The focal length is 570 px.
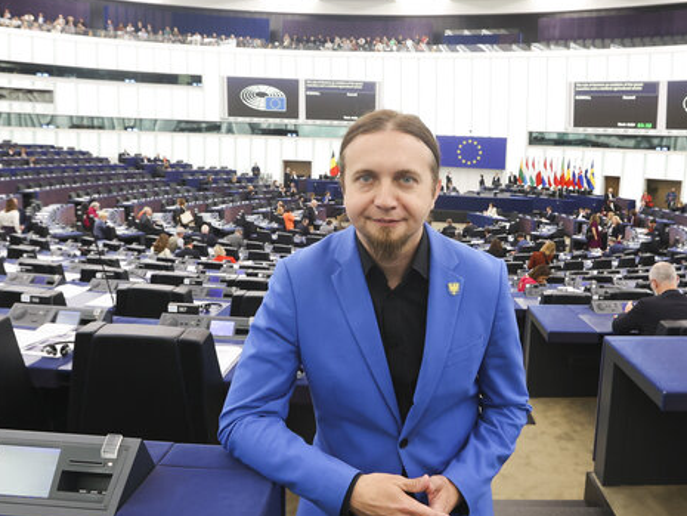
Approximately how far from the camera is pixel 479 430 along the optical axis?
65.5 inches

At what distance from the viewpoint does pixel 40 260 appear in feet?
21.5

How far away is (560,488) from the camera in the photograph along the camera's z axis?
3.68 metres

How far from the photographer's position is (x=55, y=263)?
255 inches

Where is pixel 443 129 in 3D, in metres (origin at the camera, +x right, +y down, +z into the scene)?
(5.29, -6.79, 29.10)

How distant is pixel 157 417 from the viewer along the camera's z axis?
2.14 meters

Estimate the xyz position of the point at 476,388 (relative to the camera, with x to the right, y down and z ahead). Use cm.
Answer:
(40, 38, 171)

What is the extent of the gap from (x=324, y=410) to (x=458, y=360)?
402mm

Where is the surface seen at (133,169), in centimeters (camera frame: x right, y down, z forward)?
(-897, -385, 2428)

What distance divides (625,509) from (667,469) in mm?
393

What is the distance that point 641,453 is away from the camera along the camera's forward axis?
319 centimetres

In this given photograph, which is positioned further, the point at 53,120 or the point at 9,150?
the point at 53,120

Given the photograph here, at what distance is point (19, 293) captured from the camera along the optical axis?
4.47 m

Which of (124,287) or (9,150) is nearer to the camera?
(124,287)

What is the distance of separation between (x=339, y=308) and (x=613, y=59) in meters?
28.5

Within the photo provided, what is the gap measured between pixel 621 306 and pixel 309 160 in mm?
27381

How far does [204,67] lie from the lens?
29791mm

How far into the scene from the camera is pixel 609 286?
21.3 feet

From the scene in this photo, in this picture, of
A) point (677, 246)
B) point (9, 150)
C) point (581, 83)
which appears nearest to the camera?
point (677, 246)

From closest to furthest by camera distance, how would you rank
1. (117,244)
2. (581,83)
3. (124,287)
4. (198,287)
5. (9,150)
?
(124,287) < (198,287) < (117,244) < (9,150) < (581,83)

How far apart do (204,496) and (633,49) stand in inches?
1137

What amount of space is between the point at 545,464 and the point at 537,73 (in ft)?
88.2

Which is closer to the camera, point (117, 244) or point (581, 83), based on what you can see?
point (117, 244)
